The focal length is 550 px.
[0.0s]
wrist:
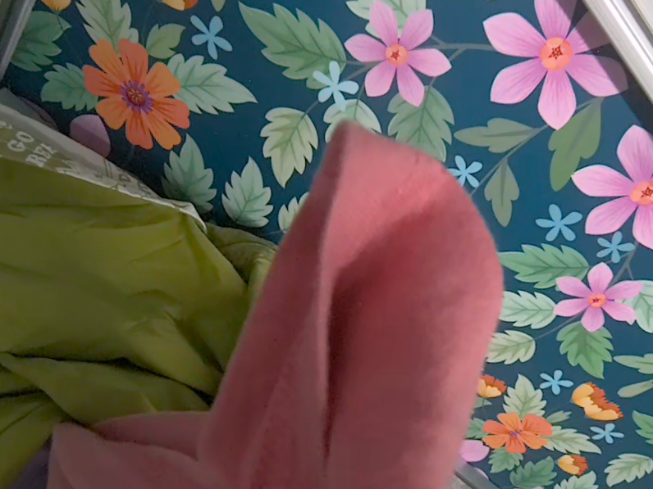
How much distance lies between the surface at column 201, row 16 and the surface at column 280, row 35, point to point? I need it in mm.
58

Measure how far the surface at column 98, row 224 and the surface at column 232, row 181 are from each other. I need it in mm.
128

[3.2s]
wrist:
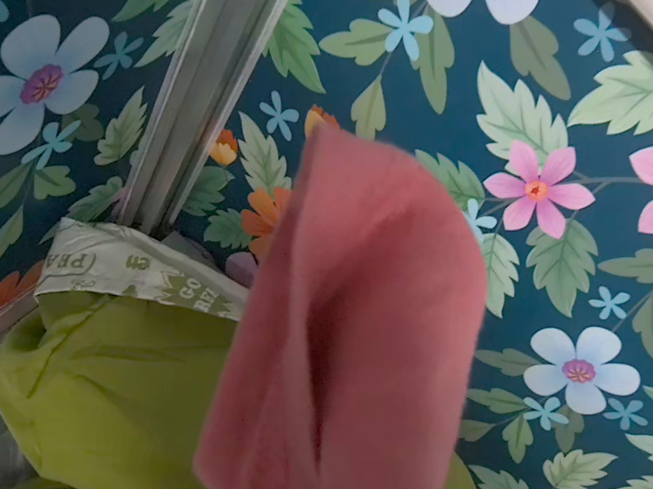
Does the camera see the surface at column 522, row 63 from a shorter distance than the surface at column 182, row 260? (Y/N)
Y

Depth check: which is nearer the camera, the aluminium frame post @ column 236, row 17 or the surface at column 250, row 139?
aluminium frame post @ column 236, row 17

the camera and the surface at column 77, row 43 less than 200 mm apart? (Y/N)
N

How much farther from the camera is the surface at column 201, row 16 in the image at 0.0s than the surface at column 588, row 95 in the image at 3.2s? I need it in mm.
98

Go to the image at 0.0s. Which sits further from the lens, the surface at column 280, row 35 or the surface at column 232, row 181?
surface at column 232, row 181

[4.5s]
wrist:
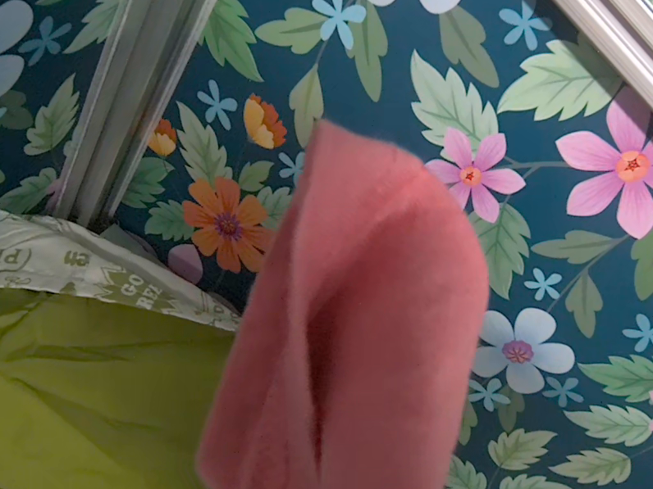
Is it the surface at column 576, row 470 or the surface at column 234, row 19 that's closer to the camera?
surface at column 234, row 19

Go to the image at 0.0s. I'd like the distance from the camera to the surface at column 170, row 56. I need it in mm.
439

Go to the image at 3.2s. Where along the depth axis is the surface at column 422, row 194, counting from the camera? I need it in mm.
88

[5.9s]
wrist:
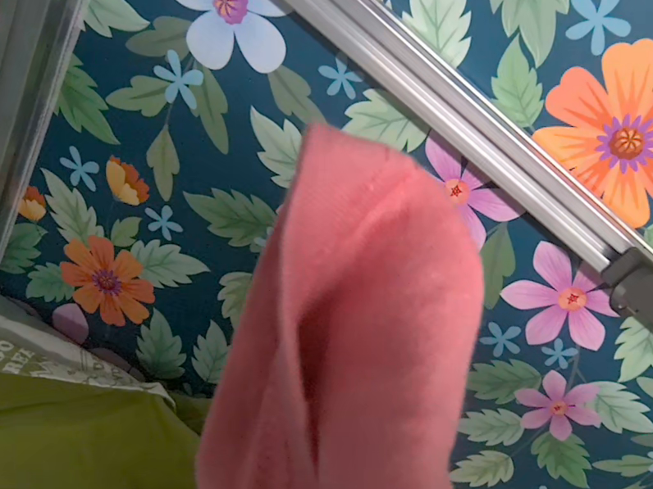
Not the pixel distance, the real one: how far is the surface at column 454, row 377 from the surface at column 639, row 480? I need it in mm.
511

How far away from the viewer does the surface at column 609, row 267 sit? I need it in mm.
338

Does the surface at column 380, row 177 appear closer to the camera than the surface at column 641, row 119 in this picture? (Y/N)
Y

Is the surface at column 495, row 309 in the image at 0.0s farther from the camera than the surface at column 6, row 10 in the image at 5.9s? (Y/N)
N

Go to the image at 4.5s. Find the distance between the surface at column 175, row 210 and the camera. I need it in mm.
513

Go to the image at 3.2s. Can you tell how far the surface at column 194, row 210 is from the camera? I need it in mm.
529

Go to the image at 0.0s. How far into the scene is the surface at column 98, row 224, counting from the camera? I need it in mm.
395

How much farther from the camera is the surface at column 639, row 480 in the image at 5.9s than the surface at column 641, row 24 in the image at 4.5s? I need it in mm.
207

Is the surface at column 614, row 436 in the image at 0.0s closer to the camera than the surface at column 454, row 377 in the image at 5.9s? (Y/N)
N

